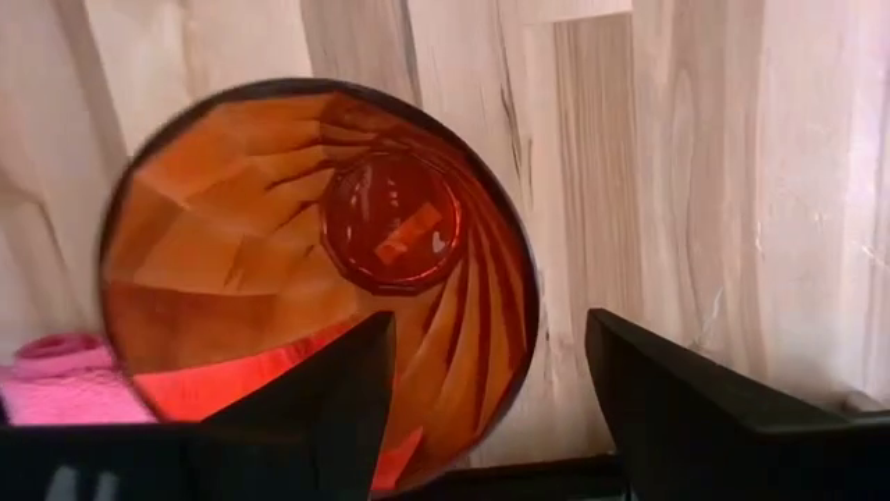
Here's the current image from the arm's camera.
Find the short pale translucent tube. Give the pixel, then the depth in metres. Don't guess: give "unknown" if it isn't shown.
unknown
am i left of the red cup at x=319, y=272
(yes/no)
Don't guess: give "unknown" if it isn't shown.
No.
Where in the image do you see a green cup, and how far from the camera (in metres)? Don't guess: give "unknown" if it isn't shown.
unknown
